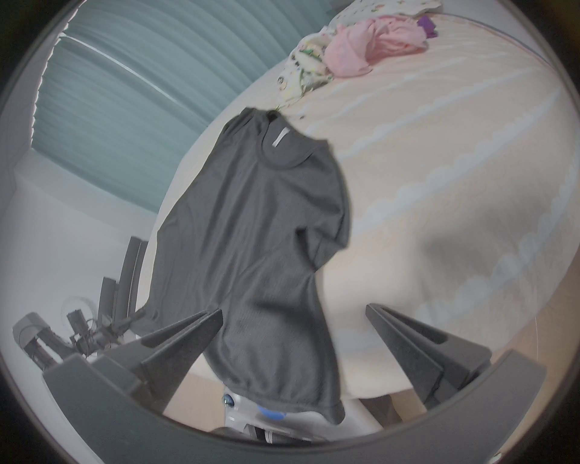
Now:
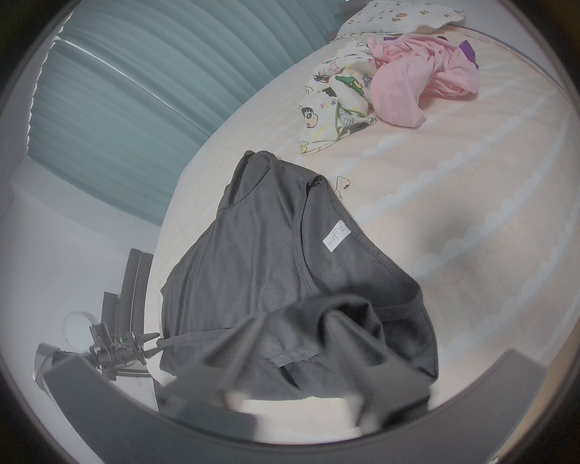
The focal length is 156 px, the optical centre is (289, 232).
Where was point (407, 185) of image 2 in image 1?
[346, 105]
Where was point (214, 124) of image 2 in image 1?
[213, 114]
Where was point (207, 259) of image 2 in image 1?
[194, 203]
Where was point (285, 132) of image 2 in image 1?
[267, 101]
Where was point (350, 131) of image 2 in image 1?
[313, 88]
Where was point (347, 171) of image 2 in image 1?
[305, 110]
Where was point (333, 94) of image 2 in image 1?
[298, 63]
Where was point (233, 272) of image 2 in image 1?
[212, 201]
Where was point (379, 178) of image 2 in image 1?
[326, 107]
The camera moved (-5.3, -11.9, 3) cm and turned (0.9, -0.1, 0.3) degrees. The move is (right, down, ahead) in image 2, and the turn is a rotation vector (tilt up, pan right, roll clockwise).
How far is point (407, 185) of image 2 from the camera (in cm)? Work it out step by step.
Same point in image 1: (346, 105)
Lens distortion: too large to triangulate
Estimated depth ≈ 14.3 cm
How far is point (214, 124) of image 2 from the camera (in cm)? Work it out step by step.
Same point in image 1: (213, 114)
Lens distortion: too large to triangulate
Estimated depth ≈ 123.1 cm
